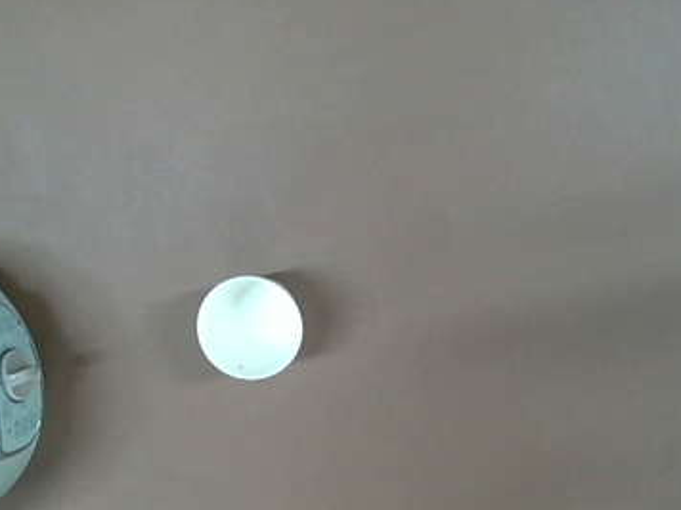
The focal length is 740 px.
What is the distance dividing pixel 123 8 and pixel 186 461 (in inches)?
14.92

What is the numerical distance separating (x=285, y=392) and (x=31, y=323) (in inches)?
8.88

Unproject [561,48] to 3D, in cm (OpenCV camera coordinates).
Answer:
(17.3, -16.1, 60.3)

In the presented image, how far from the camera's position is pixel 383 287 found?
0.617m

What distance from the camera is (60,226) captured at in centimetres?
61.5

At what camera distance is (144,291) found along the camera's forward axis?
619 millimetres

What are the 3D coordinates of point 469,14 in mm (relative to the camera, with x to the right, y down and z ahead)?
(100, -187, 602)

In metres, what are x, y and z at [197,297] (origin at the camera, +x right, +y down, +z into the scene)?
(-0.120, 0.036, 0.619)

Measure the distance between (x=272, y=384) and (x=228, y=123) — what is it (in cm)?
22.0

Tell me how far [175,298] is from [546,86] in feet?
1.135

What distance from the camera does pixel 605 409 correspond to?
0.624m

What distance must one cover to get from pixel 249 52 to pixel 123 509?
0.405 metres

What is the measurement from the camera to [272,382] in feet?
2.047

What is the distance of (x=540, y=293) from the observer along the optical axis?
0.617 metres

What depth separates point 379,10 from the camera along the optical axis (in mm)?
601

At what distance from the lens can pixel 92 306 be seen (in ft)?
2.033

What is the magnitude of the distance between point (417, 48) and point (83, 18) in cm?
26.8

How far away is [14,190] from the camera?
61.2cm
